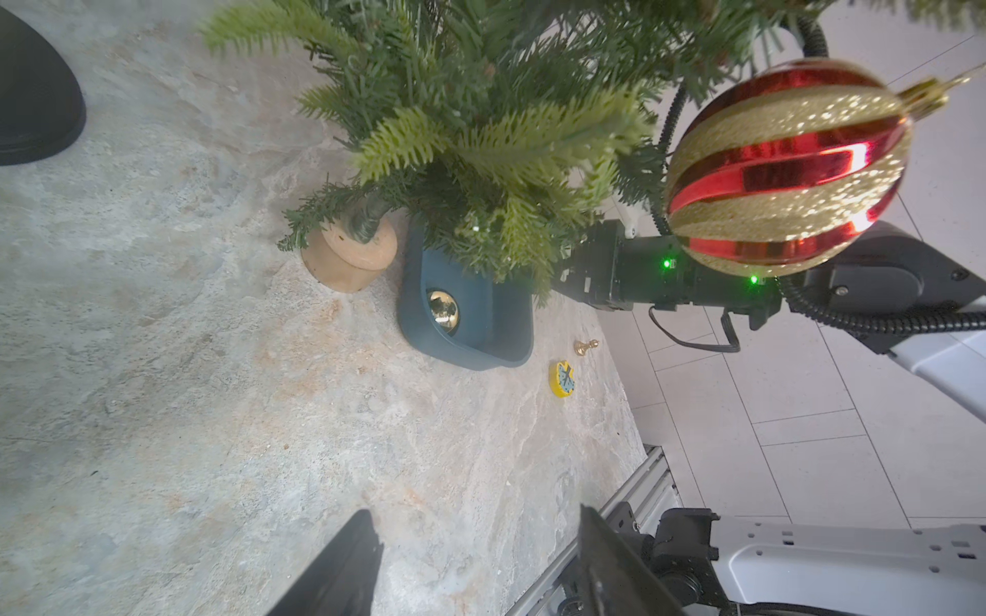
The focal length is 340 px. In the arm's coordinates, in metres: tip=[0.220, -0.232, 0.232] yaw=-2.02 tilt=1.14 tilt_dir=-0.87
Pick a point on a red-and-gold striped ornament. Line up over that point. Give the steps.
Red-and-gold striped ornament: at (789, 159)
Where the gripper would land: (265, 522)
Gap right in the image ≈ 0.061 m
Gap up in the image ≈ 0.102 m
Image right, in the arm's axes = (cos(yaw), sin(yaw)) = (cos(-2.02), sin(-2.02)) = (-0.434, -0.901)
Image up, in the arm's axes = (-sin(yaw), cos(yaw)) = (0.901, -0.434)
Move = gap right · image right + gap up · image up = 0.061 · (-0.434, -0.901) + 0.102 · (0.901, -0.434) = (0.065, -0.099) m
Goal = tip + move = (0.220, -0.232) + (0.065, -0.099) = (0.285, -0.331) m
Distance to move = √(0.065² + (-0.099)²) = 0.118 m
Lined up before the move (within 0.02 m)? 0.118 ≥ 0.02, so no
